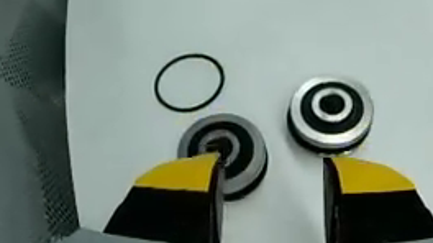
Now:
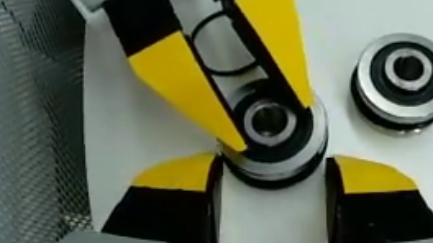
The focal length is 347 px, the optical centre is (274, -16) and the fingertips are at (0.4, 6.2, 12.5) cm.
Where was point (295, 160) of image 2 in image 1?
[238, 179]
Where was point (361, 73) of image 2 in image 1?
[294, 108]
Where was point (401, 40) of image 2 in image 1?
[327, 80]
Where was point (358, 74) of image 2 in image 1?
[291, 109]
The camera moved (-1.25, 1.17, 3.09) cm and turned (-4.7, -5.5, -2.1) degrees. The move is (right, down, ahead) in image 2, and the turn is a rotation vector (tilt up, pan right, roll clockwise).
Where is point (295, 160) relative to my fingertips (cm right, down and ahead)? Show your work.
Same point in image 1: (238, 179)
Lens distortion: too large to triangulate
Depth by eye ≈ 11.1 cm
Right of the camera ≈ 0.7 cm
Down from the camera ≈ 6.2 cm
Offset = (right, down, depth) − fingertips = (0.7, 6.2, 11.1) − (0.4, 6.2, 12.5) = (0.3, 0.0, -1.4) cm
Would the fingertips close on that exact spot? yes
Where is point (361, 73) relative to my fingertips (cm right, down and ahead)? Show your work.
Same point in image 1: (294, 108)
Lens distortion: too large to triangulate
Depth by eye ≈ 13.4 cm
Right of the camera ≈ 3.5 cm
Down from the camera ≈ 3.6 cm
Offset = (right, down, depth) − fingertips = (3.5, 3.6, 13.4) − (0.4, 6.2, 12.5) = (3.1, -2.6, 0.9) cm
Would the fingertips close on that exact spot? no
